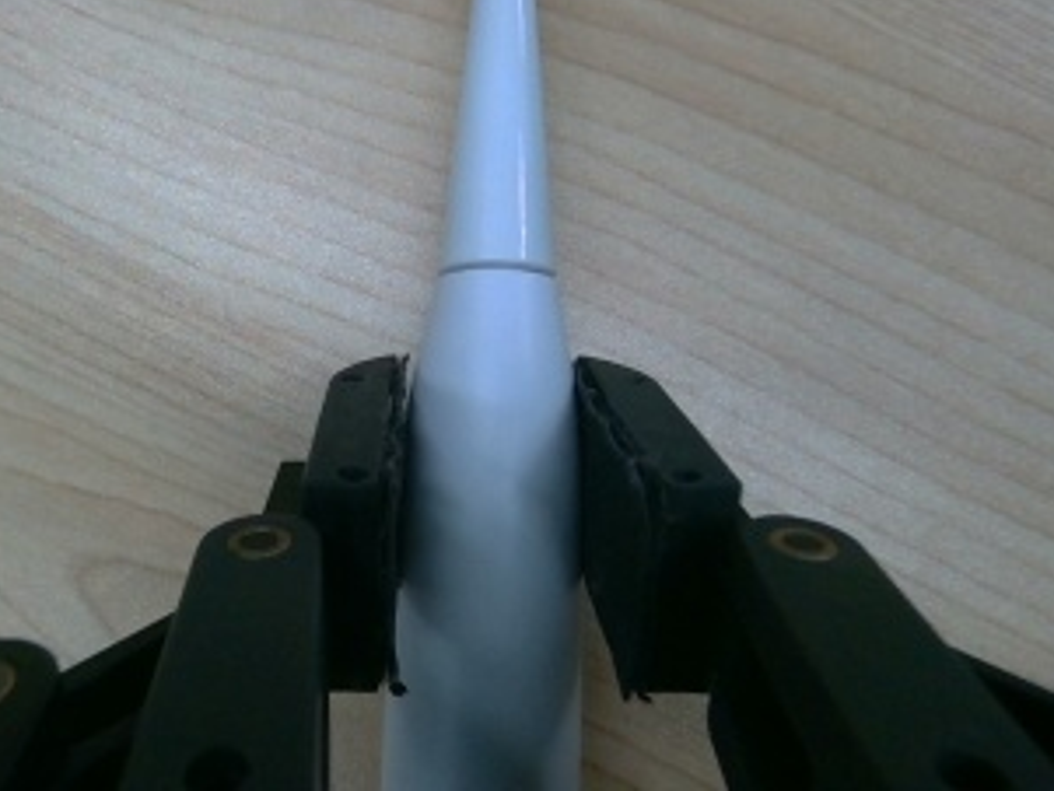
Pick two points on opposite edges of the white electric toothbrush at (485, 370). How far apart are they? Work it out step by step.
Physical size ≈ 1.8 cm
Endpoints: (414, 370), (572, 370)
Size in pixels = 572 − 414 = 158 px
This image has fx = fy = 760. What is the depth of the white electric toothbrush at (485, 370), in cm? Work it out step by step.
Depth = focal length × physical size / size in pixels = 760 × 1.8 / 158 = 8.7 cm
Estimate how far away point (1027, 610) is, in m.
0.108
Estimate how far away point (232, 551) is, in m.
0.068
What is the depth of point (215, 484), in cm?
11.3
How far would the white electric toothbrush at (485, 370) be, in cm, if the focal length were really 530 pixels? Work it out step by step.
Depth = focal length × physical size / size in pixels = 530 × 1.8 / 158 = 6.0 cm
